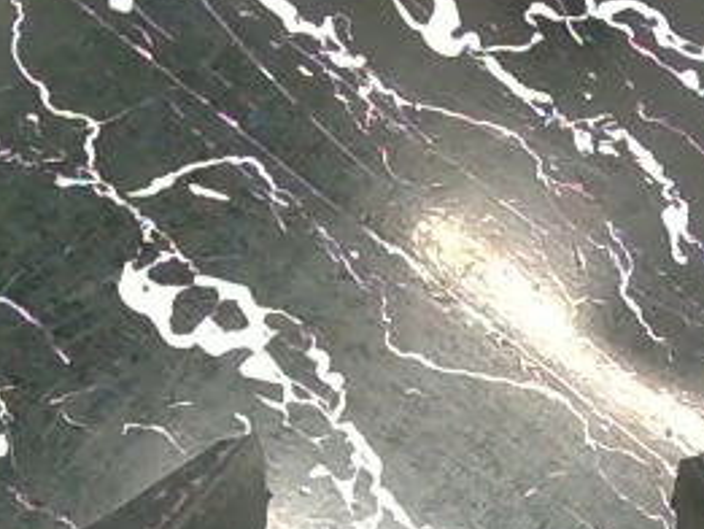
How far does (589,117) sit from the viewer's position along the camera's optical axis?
35.5 cm

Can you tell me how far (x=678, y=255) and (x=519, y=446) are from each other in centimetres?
9.0

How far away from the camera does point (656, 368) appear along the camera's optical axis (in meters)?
0.328

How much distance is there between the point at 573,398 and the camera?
12.54 inches

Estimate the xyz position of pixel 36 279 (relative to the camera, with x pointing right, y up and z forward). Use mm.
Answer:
(-84, -5, 297)

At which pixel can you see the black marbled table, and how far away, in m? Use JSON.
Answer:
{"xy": [432, 85], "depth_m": 0.345}

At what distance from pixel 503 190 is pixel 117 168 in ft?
0.385

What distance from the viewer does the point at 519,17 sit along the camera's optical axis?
1.188ft

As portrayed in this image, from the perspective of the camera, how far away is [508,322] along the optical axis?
32.3 centimetres

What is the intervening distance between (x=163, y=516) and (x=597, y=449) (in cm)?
22.6

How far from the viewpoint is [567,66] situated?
0.360 m

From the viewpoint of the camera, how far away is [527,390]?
31.6 centimetres

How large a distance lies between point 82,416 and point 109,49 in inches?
4.31

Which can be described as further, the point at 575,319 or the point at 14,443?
the point at 575,319

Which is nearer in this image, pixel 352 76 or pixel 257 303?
pixel 257 303

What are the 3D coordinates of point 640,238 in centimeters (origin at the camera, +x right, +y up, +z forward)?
(9.7, 0.9, 34.4)

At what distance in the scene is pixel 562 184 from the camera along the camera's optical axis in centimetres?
34.4

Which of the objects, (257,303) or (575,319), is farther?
(575,319)
